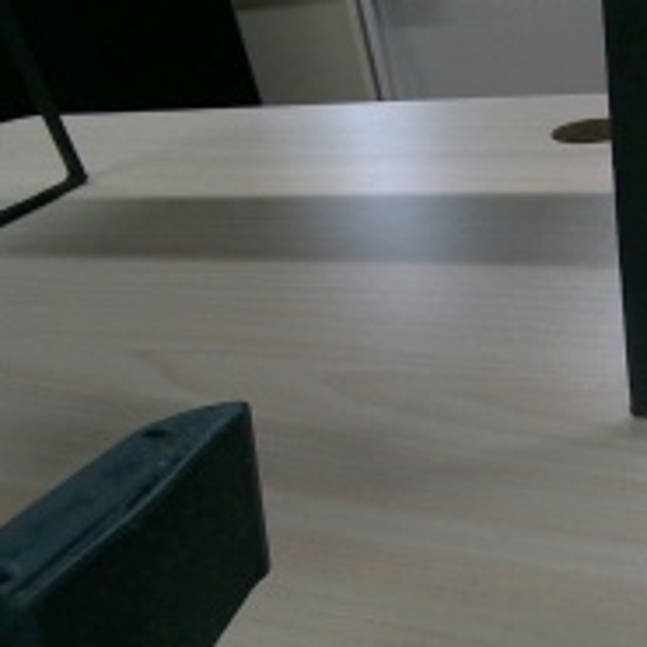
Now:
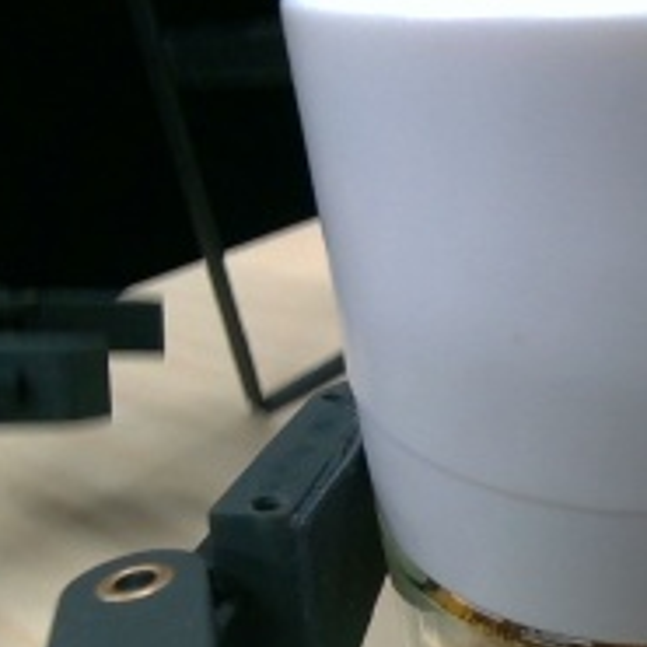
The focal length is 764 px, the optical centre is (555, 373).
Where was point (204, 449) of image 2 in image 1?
out of view
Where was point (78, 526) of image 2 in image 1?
out of view
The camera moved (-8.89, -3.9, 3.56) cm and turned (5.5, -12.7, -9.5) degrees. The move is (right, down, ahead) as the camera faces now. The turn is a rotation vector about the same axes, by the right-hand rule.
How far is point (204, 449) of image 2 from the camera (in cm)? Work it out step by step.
Match in image 1: out of view, so can't triangulate
Depth ≈ 31.1 cm
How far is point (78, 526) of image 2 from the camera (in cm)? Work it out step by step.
Match in image 1: out of view, so can't triangulate
Depth ≈ 26.9 cm
